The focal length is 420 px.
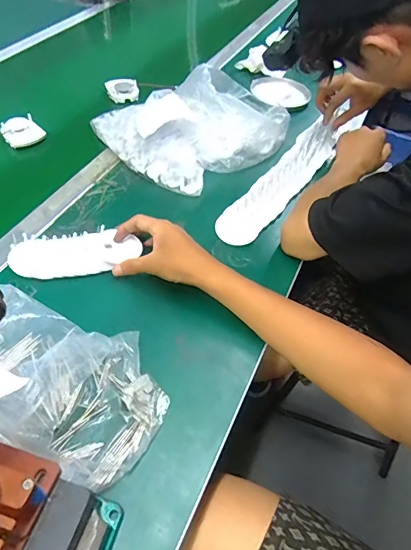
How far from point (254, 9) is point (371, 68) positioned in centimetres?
134.3

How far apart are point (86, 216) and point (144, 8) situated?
1504 mm

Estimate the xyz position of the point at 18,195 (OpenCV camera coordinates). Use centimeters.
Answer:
(-33.7, -14.4, 75.5)

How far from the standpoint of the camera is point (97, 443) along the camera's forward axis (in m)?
0.404

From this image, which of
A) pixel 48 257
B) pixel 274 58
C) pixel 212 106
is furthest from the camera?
pixel 212 106

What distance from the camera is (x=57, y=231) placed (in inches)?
23.19

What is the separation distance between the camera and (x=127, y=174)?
67.6 cm

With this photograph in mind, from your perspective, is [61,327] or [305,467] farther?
[305,467]

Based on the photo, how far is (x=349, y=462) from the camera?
109.3 centimetres

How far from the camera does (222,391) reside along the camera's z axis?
45.2 centimetres

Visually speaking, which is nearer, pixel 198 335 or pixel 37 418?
pixel 37 418

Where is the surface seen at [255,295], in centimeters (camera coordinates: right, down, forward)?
(5.7, 2.4, 47.3)

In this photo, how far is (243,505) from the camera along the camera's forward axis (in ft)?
1.564

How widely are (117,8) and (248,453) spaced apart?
1.331 meters

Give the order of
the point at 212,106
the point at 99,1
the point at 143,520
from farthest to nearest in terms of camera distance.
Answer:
the point at 99,1 → the point at 212,106 → the point at 143,520

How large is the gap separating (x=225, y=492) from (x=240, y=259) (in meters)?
0.292

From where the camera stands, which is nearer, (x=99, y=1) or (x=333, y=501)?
(x=333, y=501)

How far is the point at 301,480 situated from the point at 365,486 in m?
0.161

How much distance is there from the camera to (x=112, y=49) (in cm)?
136.8

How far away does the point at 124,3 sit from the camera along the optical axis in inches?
48.77

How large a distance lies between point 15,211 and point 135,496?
566 millimetres

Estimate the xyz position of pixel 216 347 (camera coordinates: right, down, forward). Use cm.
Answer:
(1.3, 8.4, 48.3)

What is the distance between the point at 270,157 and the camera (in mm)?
743
